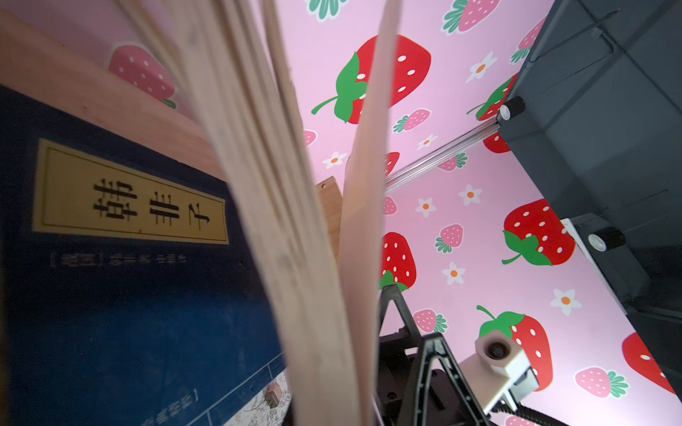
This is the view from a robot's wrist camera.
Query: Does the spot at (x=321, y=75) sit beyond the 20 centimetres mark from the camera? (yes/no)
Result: Yes
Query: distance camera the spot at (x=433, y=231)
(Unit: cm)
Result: 76.2 centimetres
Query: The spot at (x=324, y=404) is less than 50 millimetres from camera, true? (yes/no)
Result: No
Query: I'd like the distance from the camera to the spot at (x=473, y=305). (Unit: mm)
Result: 694 millimetres
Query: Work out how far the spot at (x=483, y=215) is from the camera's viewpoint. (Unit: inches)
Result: 28.2 inches
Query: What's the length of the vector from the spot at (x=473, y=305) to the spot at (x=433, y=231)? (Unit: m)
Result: 0.228 metres
